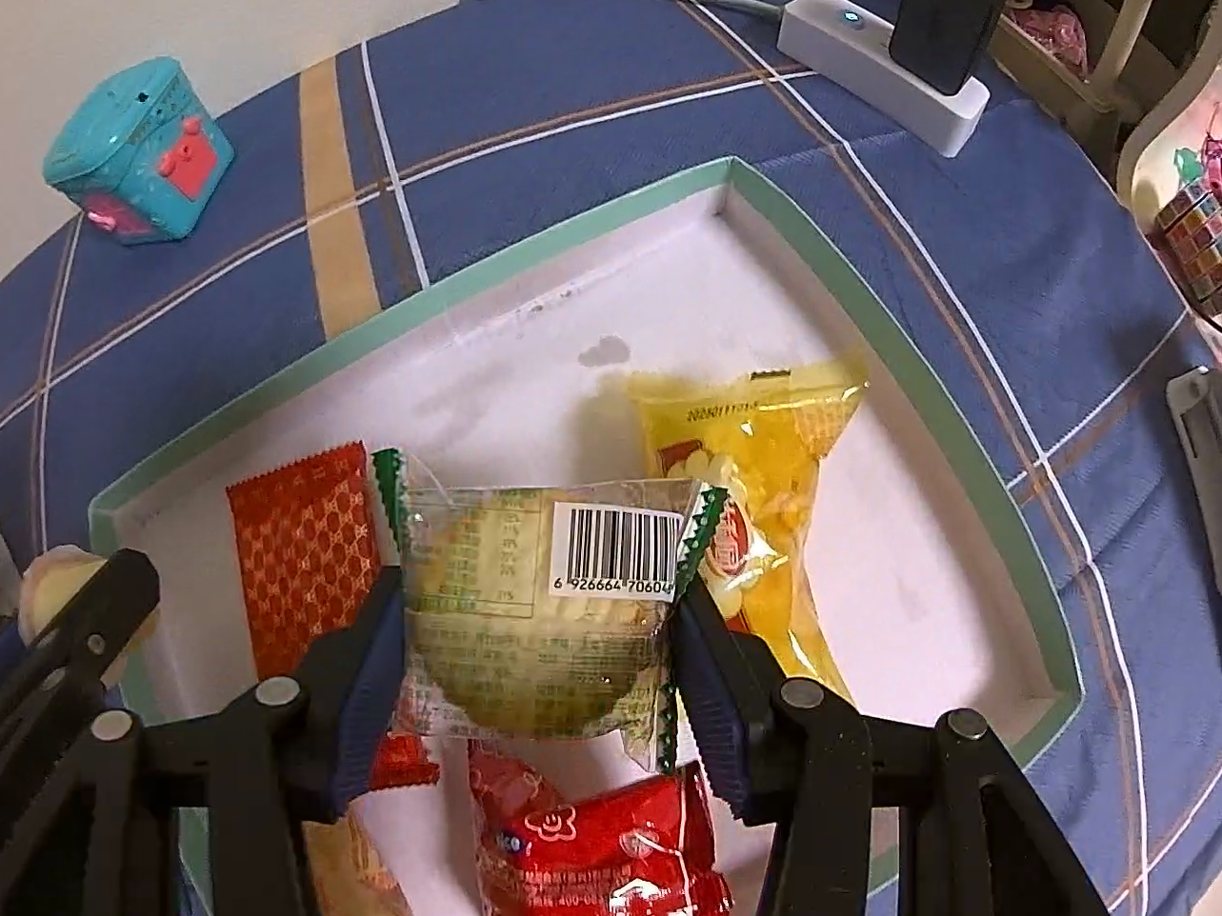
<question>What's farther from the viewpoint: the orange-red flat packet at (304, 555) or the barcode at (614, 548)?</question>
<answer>the orange-red flat packet</answer>
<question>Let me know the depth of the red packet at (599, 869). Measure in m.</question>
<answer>0.110 m</answer>
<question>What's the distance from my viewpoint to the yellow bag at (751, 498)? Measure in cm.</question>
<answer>12.8 cm</answer>
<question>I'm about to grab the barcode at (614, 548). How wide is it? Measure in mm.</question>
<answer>24 mm</answer>
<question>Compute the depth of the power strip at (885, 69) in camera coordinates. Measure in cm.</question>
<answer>21.1 cm</answer>
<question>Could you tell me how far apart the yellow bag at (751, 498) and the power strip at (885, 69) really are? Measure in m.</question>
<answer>0.243 m</answer>
